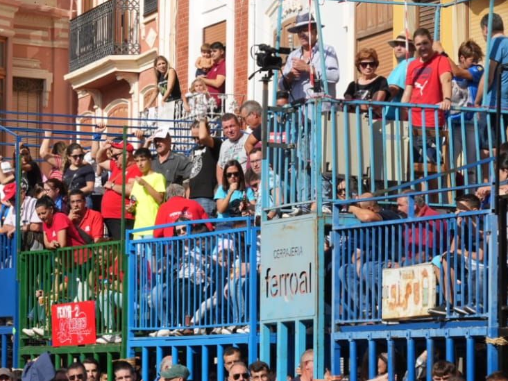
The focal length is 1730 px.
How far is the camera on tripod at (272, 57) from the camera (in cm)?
1717.2
